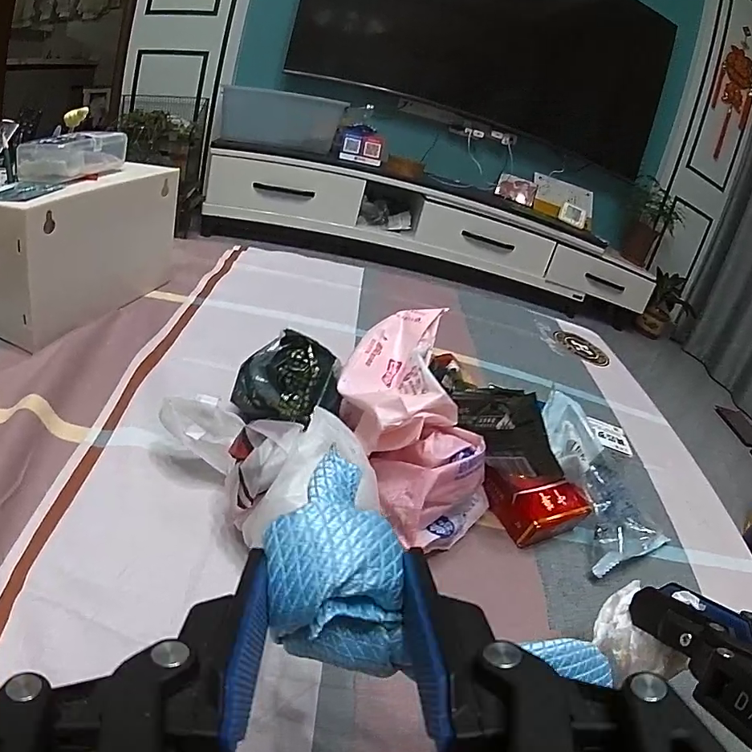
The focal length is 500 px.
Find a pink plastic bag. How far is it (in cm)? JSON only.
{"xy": [392, 392], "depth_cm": 24.1}
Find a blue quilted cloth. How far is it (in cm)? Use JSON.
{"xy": [334, 559], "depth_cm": 11.3}
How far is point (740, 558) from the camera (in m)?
0.315
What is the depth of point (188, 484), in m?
0.270
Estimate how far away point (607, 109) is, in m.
1.804
